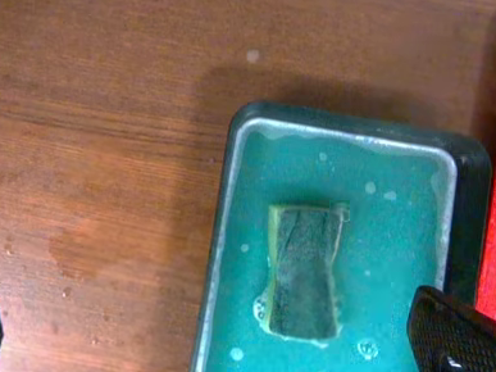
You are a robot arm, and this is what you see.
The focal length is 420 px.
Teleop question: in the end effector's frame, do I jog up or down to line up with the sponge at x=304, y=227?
It's down.
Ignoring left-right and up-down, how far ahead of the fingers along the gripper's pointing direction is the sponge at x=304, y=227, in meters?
The sponge at x=304, y=227 is 0.196 m ahead.
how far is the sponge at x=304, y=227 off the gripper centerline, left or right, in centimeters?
Probably 7.5 cm right.
